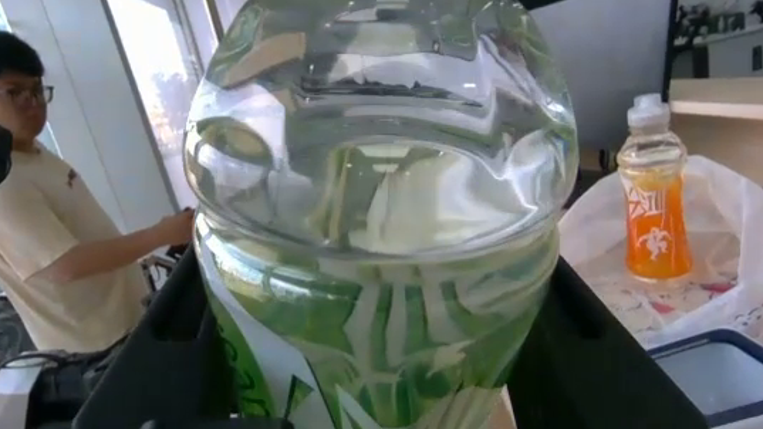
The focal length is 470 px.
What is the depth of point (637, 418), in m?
0.064
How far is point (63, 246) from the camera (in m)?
1.041
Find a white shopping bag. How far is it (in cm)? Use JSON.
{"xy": [731, 296], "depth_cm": 42.5}
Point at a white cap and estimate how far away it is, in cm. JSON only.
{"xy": [648, 114], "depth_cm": 51.2}
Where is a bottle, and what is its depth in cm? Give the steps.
Location: (654, 154)
Edge pixels: (648, 96), (658, 280)
Size in the image = sqrt((658 - 648)^2 + (280 - 96)^2) = 184 px
Physical size: about 21.7 cm
Depth = focal length * physical size / size in the image = 470 * 21.7 / 184 = 55.4 cm
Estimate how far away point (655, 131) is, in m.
0.517
